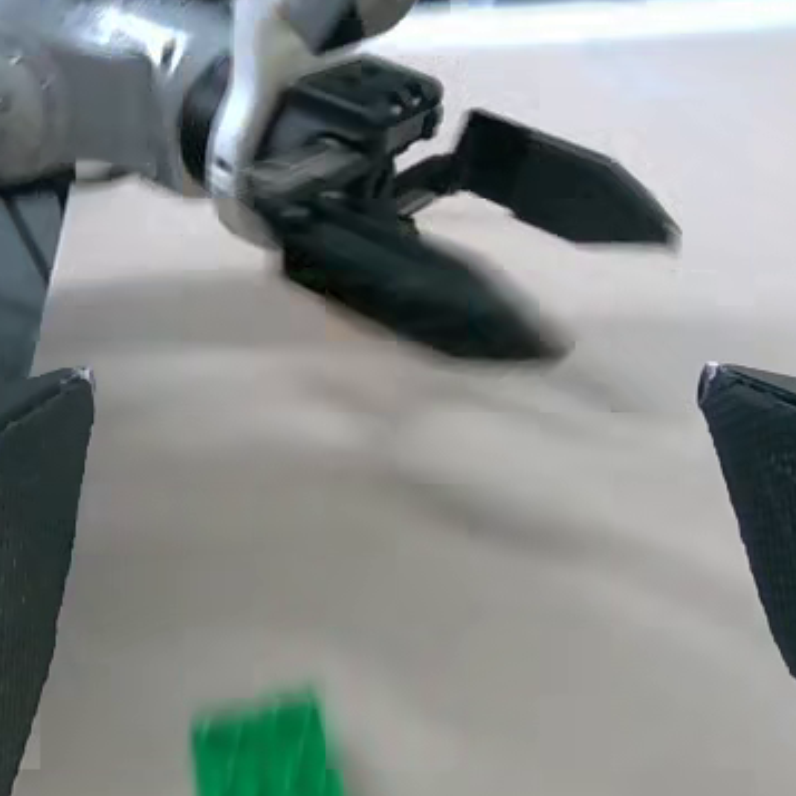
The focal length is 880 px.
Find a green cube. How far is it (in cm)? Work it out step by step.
Pixel: (268, 774)
Endpoints: (194, 777), (336, 763)
Apparent span = sqrt((336 - 194)^2 + (777 - 763)^2) = 143 px
Real span: about 2.9 cm
Depth = focal length * real span / apparent span = 880 * 2.9 / 143 = 17.8 cm
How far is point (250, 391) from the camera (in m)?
0.33
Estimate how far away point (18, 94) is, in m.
0.28
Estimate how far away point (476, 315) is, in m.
0.20
